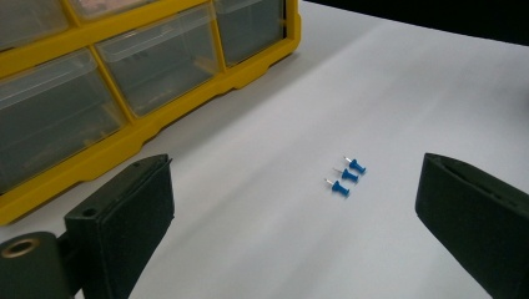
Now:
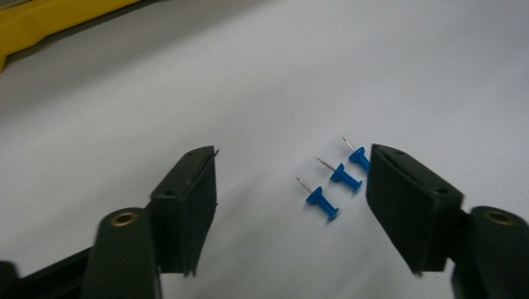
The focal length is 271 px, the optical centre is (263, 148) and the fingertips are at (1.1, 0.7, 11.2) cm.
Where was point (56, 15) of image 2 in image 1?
[170, 115]
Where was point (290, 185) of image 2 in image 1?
[321, 183]
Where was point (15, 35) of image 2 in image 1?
[152, 129]
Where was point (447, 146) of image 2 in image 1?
[400, 152]
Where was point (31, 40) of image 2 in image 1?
[156, 131]
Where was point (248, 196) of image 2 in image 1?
[301, 192]
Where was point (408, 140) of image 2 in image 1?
[379, 152]
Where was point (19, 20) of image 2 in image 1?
[153, 122]
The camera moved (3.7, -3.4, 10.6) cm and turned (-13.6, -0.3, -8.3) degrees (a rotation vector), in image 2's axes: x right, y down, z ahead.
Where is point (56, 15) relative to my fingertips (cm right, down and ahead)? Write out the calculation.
Same point in image 1: (170, 115)
Lens distortion: small
Without the rotation = (170, 115) rotated by (13.6, 0.3, 8.3) degrees = (176, 33)
Shift in x = 176 - 56 = 120 px
Pixels from centre = 176 - 263 = -87 px
Depth = (focal length × move right - pixels from centre × move ahead) / shift = (271 × 3.7 - (-87) × 10.6) / 120 = (1002.7 - (-922.2)) / 120 = 1924.9 / 120 = 16.0 cm
Right of the camera ≈ -12.4 cm
Down from the camera ≈ -8.0 cm
Offset = (right, down, depth) - fingertips = (-12.4, -8.0, 16.0) - (1.1, 0.7, 11.2) = (-13.5, -8.7, 4.8) cm
Between the fingers? no
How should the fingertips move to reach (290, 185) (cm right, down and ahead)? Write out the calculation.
Same point in image 1: (321, 183)
Lens distortion: small
Without the rotation = (321, 183) rotated by (13.6, 0.3, 8.3) degrees = (321, 127)
Shift in y = 127 - 185 = -58 px
Pixels from centre = 127 - 148 = -21 px
Depth = (focal length × move down - pixels from centre × move ahead) / shift = (271 × (-3.4) - (-21) × 10.6) / (-58) = (-921.4 - (-222.6)) / (-58) = -698.8 / (-58) = 12.0 cm
Right of the camera = (x - centre x) × depth / focal length = (290 - 263) × 12.0 / 271 = 1.2 cm
Down from the camera = (y - centre y) × depth / focal length = (185 - 148) × 12.0 / 271 = 1.6 cm
Offset = (right, down, depth) - fingertips = (1.2, 1.6, 12.0) - (1.1, 0.7, 11.2) = (0.1, 0.9, 0.8) cm
Between the fingers? maybe
